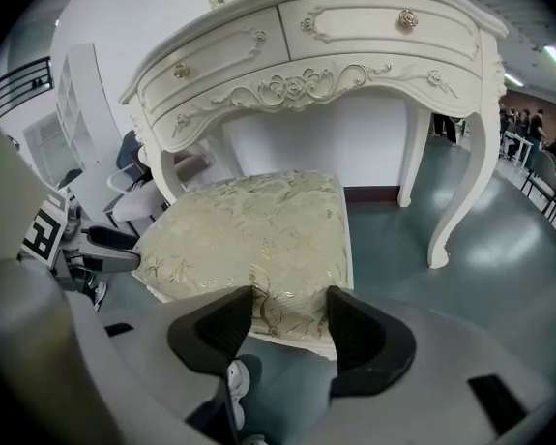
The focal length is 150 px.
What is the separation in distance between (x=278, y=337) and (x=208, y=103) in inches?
14.66

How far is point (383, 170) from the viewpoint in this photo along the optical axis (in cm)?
60.2

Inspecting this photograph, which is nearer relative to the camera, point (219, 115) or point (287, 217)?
point (287, 217)

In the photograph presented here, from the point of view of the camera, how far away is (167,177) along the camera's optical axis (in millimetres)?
395

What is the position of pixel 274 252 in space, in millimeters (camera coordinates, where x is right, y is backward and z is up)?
(-3, -113, -23)

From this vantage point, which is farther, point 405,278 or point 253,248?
point 405,278

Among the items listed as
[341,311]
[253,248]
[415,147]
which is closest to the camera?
[341,311]

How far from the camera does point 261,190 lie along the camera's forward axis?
161 mm

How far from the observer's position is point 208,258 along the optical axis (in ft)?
0.397

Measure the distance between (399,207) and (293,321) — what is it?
851 millimetres

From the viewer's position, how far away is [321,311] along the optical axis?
0.092 metres

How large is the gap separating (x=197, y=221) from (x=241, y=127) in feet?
2.234

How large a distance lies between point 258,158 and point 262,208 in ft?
2.259

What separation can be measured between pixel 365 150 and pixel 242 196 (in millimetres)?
676

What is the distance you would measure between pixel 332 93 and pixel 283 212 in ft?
0.739

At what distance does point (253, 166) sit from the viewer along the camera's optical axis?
0.782 meters

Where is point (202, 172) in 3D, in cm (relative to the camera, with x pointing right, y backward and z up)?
(-39.1, -68.6, 25.3)

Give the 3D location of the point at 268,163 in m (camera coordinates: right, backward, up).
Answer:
(-0.054, -0.750, 0.315)

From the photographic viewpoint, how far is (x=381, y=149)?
0.538m

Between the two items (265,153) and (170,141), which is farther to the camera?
(265,153)

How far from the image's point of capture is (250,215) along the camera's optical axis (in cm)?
13.8

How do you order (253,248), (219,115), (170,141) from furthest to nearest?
(170,141) > (219,115) > (253,248)

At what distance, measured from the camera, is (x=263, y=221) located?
131 millimetres
